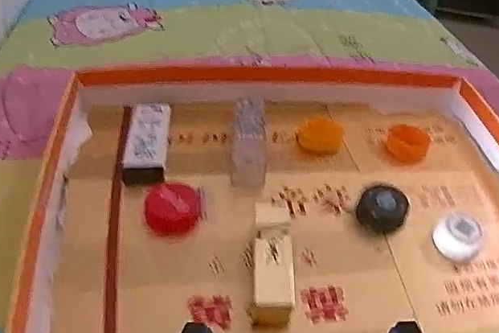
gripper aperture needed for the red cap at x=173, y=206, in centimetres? 3.0
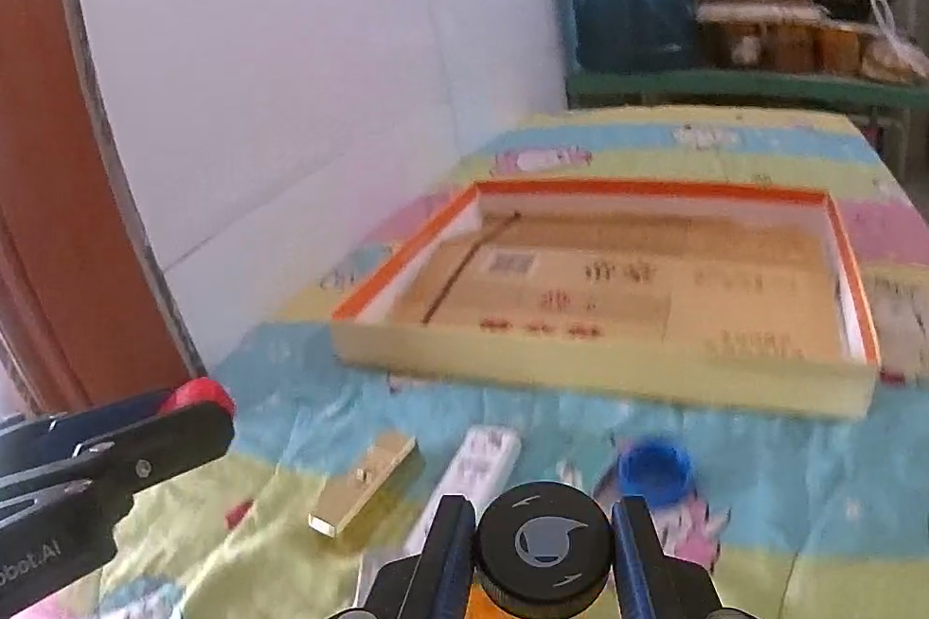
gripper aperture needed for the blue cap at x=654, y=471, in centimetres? 3.2
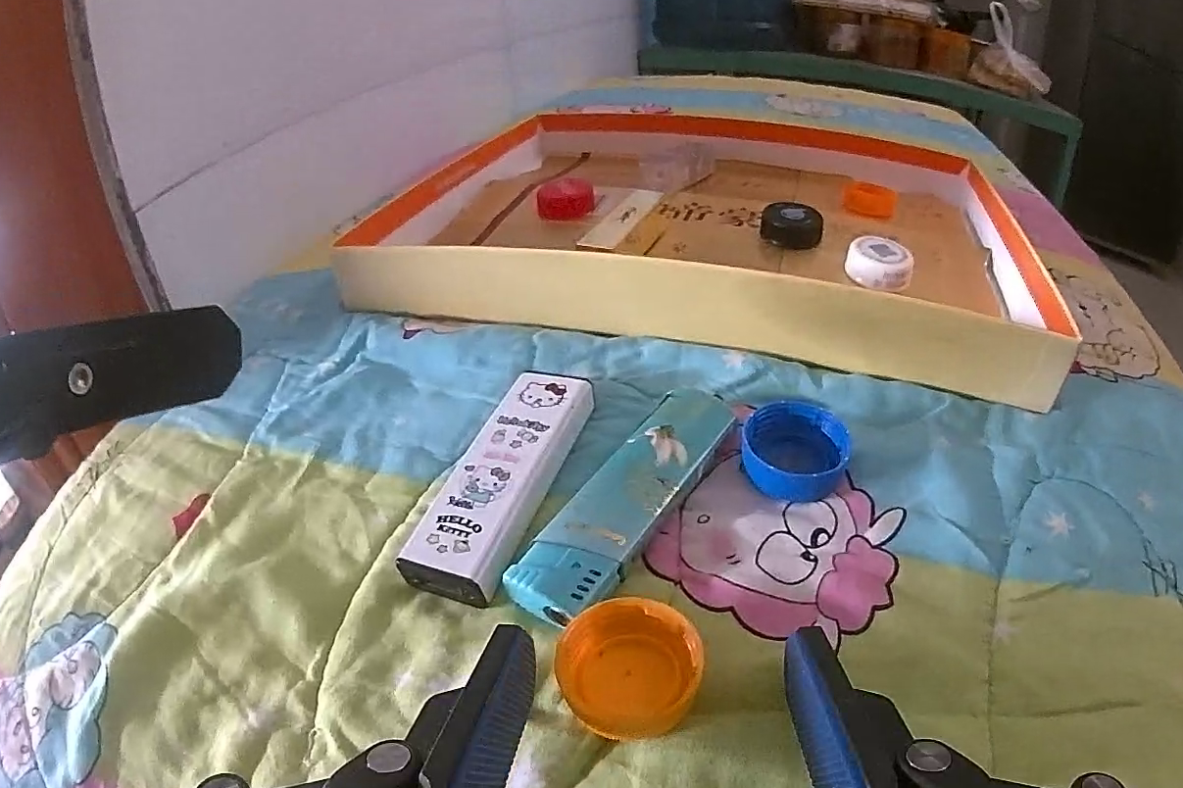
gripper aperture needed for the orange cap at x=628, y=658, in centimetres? 3.0
